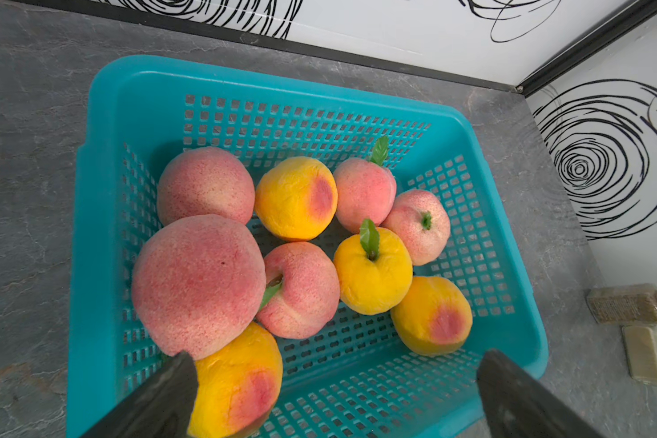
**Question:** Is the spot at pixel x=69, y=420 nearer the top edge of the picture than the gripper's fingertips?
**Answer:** No.

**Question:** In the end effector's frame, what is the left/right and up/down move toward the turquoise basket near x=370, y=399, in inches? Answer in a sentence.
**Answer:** Aligning the claw with the turquoise basket near x=370, y=399 in the gripper frame takes 1.1in right and 6.2in down.

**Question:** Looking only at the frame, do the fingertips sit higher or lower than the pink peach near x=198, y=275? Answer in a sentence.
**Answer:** The fingertips are lower in the frame.

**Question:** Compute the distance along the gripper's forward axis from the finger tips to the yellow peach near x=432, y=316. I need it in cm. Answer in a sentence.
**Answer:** The approach depth from the fingertips to the yellow peach near x=432, y=316 is about 13.8cm.

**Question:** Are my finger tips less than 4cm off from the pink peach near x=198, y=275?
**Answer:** no

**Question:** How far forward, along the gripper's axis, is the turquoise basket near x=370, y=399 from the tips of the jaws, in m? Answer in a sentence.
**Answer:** Ignoring sideways offset, the turquoise basket near x=370, y=399 is ahead of the fingertips along the gripper's pointing direction by 0.081m.

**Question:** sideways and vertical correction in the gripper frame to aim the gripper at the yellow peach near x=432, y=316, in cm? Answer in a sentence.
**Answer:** Aligning the claw with the yellow peach near x=432, y=316 in the gripper frame takes 9.0cm right and 13.3cm down.

